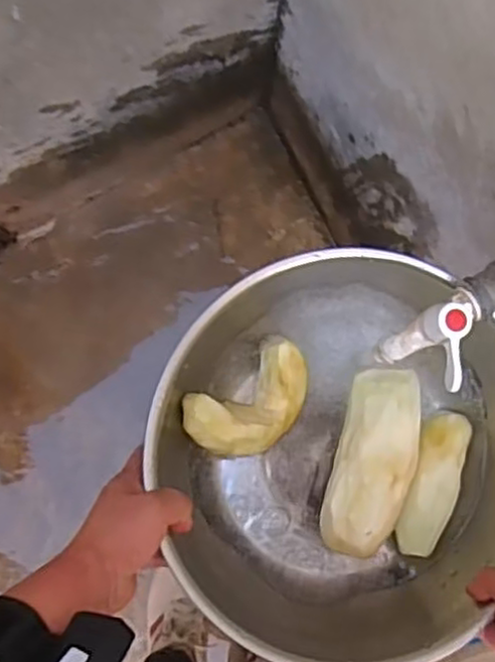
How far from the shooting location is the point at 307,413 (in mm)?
608

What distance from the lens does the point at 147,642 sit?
1.05 m

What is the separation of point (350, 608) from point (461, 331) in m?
0.27

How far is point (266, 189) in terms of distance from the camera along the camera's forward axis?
1.15 m

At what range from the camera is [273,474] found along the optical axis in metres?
0.60

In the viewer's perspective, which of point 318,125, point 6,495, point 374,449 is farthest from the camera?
point 6,495

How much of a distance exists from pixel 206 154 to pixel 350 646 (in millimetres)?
778

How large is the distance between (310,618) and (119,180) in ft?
2.46

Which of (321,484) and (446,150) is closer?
(321,484)

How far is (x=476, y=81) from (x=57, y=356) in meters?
0.80

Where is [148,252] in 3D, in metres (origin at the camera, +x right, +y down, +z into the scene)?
(-0.152, -0.122, 1.169)

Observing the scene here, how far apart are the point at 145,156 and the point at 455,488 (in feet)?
2.50

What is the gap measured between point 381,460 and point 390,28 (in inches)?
15.03

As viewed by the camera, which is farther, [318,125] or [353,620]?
[318,125]

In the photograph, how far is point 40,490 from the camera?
3.733 ft

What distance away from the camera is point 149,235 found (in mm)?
1166

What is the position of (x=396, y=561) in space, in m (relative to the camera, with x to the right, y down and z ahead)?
(0.125, 0.192, 0.593)

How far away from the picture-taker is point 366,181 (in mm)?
888

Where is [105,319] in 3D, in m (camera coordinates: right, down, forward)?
(-0.219, -0.016, 1.175)

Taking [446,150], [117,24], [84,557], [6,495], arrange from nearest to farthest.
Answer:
[84,557] < [446,150] < [117,24] < [6,495]

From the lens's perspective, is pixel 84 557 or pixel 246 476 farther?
pixel 246 476

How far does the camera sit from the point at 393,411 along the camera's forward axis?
1.874 ft

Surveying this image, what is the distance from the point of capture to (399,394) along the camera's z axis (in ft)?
1.89
